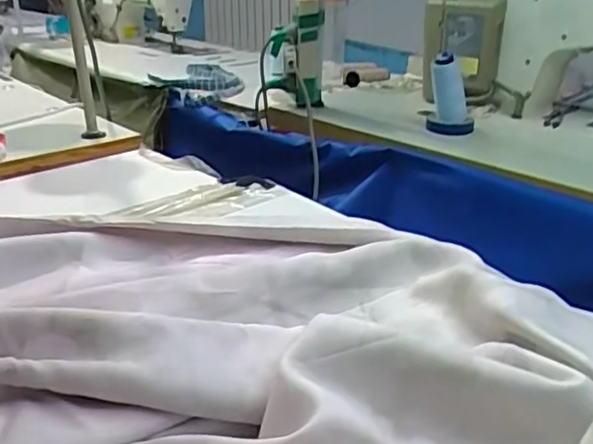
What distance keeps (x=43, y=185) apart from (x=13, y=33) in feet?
6.388

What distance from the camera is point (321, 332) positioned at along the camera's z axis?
0.400 metres

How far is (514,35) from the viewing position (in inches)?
44.26

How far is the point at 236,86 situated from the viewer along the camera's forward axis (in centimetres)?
133.0

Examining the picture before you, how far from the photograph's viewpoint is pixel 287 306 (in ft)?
1.632

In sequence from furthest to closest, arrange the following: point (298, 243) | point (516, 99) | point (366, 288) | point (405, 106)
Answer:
point (405, 106), point (516, 99), point (298, 243), point (366, 288)

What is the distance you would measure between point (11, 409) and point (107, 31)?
2.033m

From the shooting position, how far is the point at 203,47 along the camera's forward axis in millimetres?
1947

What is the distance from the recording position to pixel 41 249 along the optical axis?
1.862 ft

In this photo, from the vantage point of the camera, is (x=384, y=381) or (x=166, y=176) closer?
(x=384, y=381)

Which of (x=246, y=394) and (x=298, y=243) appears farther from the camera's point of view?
(x=298, y=243)

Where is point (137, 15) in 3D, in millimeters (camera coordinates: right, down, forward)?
(-522, -675, 1998)

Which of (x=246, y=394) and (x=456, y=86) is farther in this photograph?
(x=456, y=86)

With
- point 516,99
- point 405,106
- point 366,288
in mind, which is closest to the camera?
point 366,288

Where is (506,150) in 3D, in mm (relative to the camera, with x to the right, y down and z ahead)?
(338, -115, 985)

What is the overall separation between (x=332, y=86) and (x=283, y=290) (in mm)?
885

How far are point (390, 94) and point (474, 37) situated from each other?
23.2 cm

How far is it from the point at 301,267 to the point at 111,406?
0.667 feet

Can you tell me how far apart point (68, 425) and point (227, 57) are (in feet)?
4.753

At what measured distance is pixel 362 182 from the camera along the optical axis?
0.945 meters

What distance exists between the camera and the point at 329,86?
4.290 feet

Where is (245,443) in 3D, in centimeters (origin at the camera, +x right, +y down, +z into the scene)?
(-2.7, 11.7, 32.1)

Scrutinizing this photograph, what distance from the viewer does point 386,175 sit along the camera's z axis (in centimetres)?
91.8
